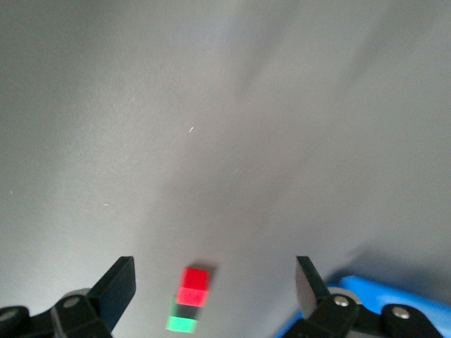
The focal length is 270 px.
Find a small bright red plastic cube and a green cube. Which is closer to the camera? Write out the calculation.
Small bright red plastic cube: at (193, 291), depth ≈ 36.7 cm
Green cube: at (177, 324), depth ≈ 45.4 cm
Depths: 36.7 < 45.4
Closer: small bright red plastic cube
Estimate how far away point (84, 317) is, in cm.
9.5
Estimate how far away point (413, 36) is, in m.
0.24
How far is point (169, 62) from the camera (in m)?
0.25
